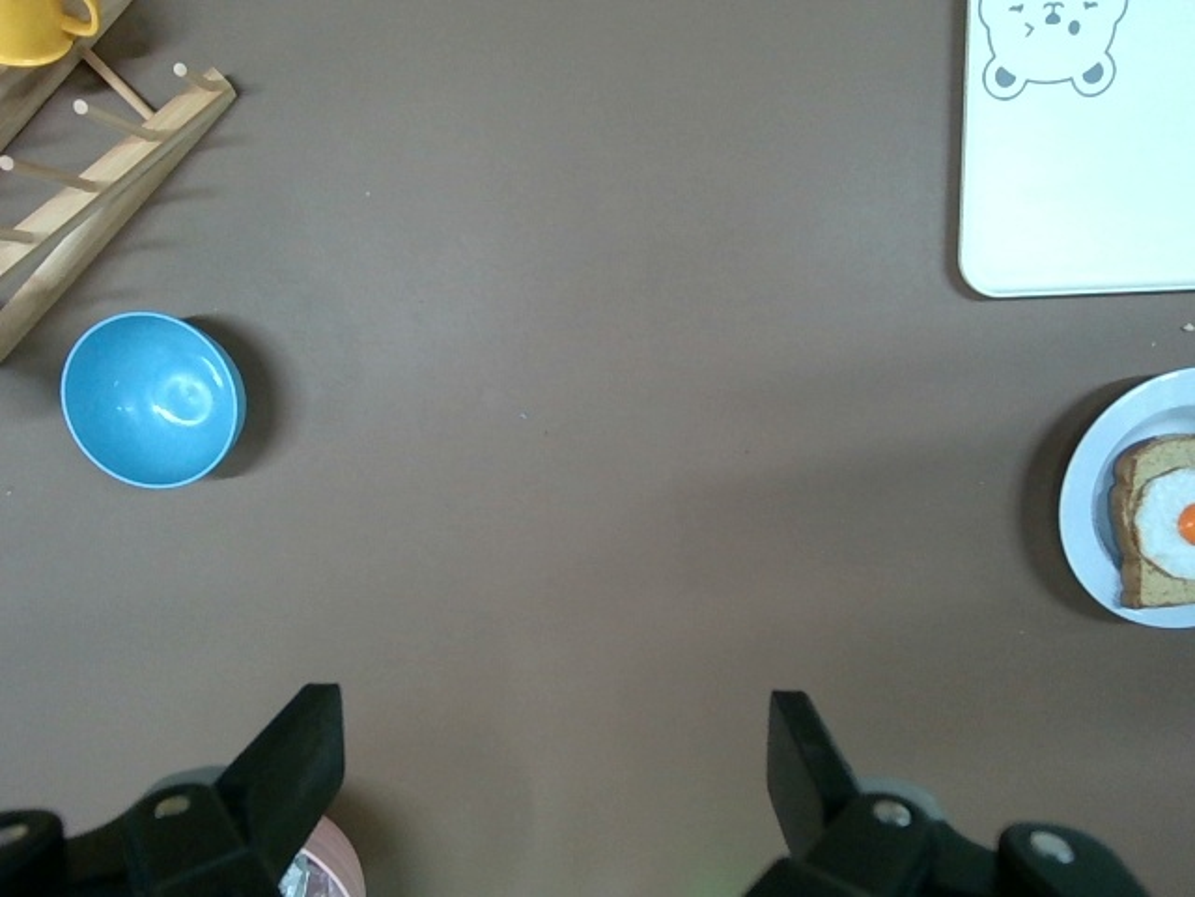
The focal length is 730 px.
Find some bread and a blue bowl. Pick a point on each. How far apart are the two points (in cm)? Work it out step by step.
Bread: pixel (1151, 587), depth ≈ 58.7 cm
Blue bowl: pixel (152, 387), depth ≈ 58.0 cm
Difference in the image plane ≈ 82.9 cm
Depth difference = 58.7 - 58.0 = 0.7 cm
Total distance = sqrt(difference in the image plane^2 + depth difference^2) = sqrt(82.9^2 + 0.7^2) = 82.9 cm
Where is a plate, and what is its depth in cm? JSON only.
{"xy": [1160, 406], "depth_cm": 58.2}
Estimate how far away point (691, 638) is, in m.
0.636
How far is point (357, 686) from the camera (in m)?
0.639
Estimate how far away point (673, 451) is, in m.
0.610
